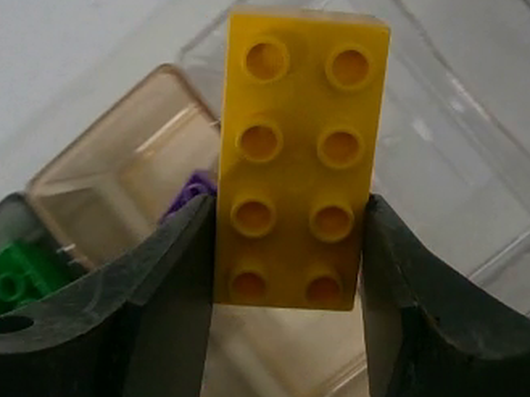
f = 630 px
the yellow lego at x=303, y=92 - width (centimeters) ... 3.0
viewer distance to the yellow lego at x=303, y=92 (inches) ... 4.8
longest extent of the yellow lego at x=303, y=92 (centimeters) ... 6.2
